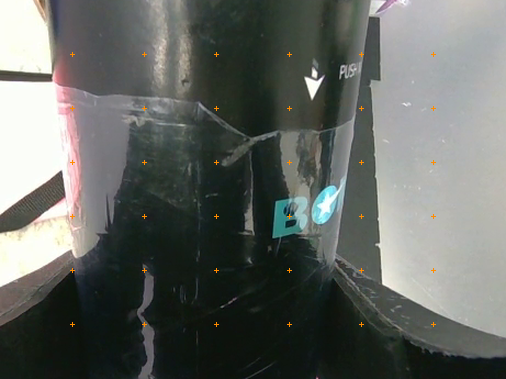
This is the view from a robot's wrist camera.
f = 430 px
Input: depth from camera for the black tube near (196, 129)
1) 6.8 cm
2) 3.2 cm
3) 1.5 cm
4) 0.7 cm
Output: 1
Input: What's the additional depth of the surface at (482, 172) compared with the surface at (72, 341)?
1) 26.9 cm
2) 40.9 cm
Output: 1
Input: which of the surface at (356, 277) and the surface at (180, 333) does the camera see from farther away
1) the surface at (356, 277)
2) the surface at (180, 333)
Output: 1
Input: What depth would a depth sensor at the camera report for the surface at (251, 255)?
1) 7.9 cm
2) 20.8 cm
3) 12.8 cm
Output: 1
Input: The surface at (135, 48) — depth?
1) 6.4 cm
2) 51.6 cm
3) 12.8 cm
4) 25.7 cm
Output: 1
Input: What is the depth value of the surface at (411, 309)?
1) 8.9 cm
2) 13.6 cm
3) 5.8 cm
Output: 1
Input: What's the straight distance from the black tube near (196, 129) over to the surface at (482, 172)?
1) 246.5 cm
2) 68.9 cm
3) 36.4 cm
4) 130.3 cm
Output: 3
